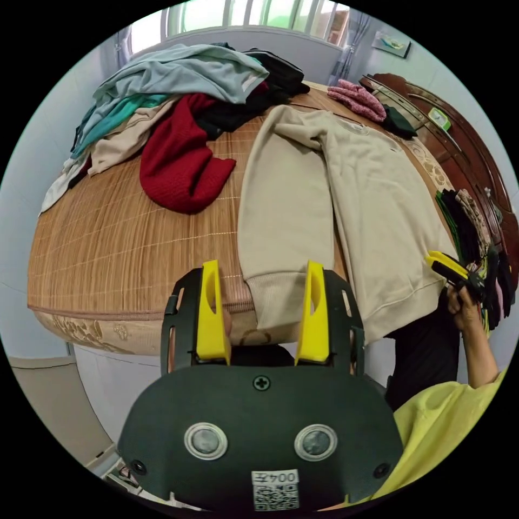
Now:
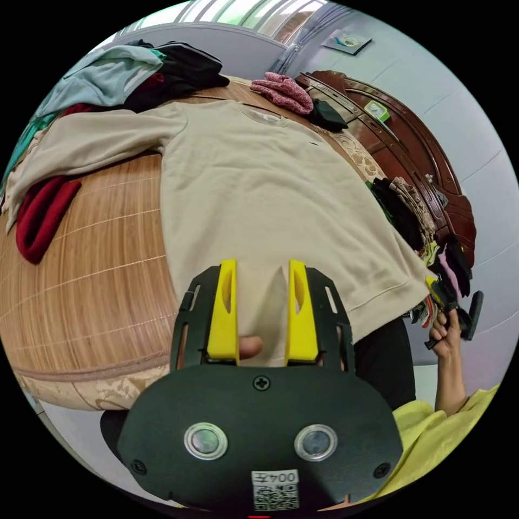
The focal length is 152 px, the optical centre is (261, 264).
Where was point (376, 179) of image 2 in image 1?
[444, 190]
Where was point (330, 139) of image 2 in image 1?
[404, 146]
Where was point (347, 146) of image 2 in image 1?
[419, 154]
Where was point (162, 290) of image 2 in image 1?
[327, 247]
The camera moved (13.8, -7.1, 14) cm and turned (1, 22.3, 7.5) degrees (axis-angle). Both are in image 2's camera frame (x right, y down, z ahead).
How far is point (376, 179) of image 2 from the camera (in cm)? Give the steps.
Match in image 1: (444, 190)
Lens distortion: too large to triangulate
Depth by eye ≈ 63.5 cm
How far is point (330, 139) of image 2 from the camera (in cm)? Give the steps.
Match in image 1: (404, 146)
Lens distortion: too large to triangulate
Depth by eye ≈ 81.4 cm
